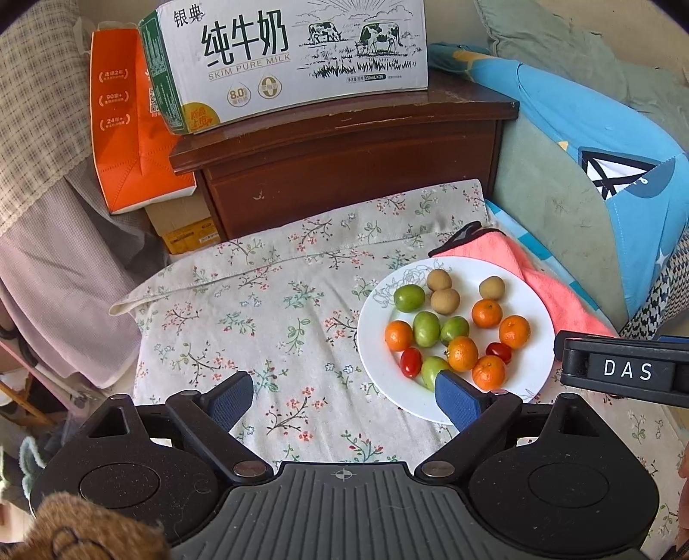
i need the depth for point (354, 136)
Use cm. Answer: About 37.4 cm.
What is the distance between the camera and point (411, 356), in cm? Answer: Estimated at 28.3 cm.
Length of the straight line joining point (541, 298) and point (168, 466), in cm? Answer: approx 36.2 cm
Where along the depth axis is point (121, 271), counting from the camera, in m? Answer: Roughly 0.461 m.
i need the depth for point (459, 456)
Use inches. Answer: 2.5 in or so.
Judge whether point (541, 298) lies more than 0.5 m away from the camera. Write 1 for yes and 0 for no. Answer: 0
